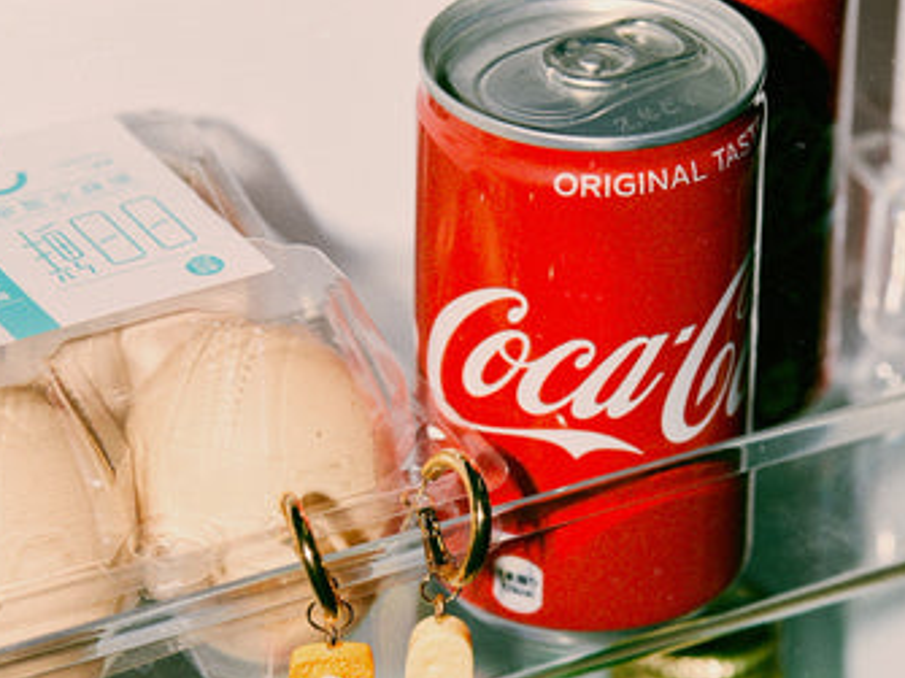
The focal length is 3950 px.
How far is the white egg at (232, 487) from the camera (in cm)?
59.8
